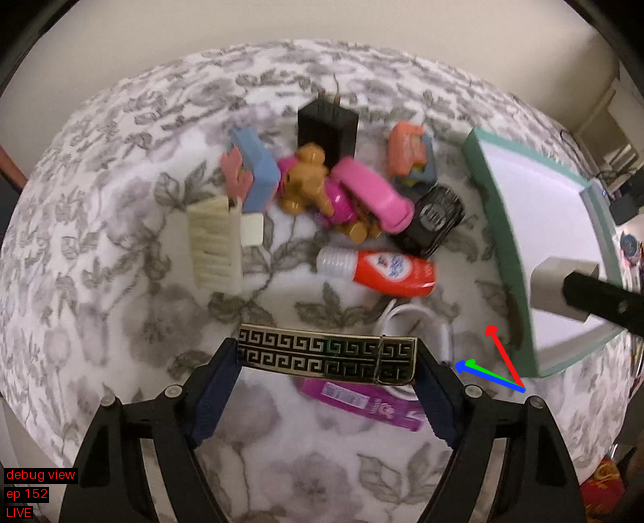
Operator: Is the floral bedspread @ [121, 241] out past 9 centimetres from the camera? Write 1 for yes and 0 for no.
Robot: 1
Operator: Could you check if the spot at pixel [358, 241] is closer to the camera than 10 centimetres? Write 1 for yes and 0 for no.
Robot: 0
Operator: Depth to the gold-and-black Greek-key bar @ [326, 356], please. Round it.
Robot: 10 centimetres
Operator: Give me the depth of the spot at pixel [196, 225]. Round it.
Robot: 12 centimetres
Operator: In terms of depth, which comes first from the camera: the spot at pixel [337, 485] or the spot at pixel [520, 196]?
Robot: The spot at pixel [337, 485]
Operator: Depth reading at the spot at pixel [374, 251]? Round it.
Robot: 15 centimetres
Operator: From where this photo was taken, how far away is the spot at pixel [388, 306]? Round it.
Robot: 15 centimetres
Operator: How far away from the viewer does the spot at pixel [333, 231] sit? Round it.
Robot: 17 centimetres
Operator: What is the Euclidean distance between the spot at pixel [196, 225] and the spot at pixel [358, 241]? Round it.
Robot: 9 centimetres
